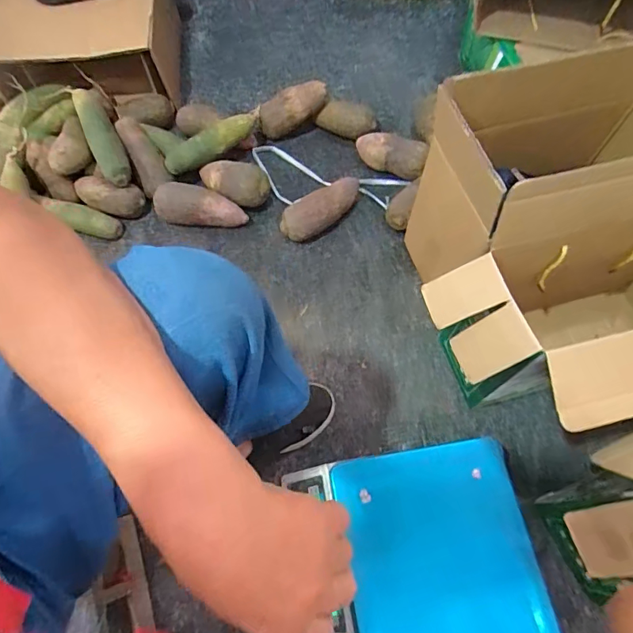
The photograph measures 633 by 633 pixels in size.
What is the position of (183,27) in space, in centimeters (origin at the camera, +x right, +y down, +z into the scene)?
(-31.2, -67.9, 104.0)

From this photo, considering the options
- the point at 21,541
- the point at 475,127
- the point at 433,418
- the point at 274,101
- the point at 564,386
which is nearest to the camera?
the point at 21,541

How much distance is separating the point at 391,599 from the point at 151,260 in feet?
1.600

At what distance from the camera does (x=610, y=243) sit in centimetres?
58.7

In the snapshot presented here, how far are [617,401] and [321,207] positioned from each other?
0.544 meters

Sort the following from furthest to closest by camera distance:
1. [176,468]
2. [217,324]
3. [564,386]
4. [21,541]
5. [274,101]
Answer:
[274,101] → [564,386] → [21,541] → [217,324] → [176,468]

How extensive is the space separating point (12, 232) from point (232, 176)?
2.082ft

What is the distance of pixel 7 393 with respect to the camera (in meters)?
0.304

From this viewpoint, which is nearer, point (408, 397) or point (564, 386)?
point (564, 386)

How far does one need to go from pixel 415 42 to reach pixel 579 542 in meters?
1.139

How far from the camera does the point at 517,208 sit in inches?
18.96

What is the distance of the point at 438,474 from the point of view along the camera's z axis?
57.7 cm

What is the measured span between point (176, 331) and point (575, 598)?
0.656 metres

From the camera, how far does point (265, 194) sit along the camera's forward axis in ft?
2.831

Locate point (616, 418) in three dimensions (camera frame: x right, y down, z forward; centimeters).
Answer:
(32.1, 11.0, 47.4)

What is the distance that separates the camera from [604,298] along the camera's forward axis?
783mm

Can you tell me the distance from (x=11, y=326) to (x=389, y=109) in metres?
0.970

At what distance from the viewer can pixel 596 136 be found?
704 millimetres

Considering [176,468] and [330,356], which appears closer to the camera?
[176,468]

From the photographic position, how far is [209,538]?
20.8 cm

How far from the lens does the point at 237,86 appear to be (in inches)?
41.84

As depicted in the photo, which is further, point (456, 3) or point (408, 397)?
point (456, 3)

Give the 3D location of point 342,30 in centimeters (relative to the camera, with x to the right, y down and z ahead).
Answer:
(6.3, -70.5, 109.2)
